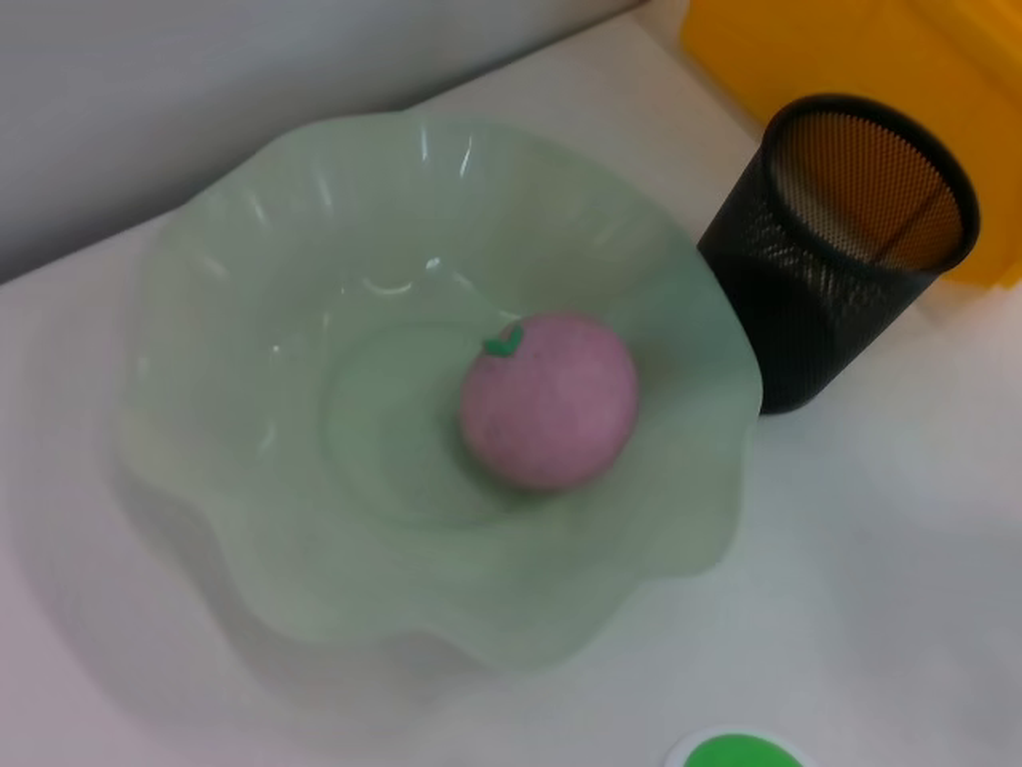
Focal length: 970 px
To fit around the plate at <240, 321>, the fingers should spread 21 centimeters.
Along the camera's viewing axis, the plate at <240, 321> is 36 centimeters out.
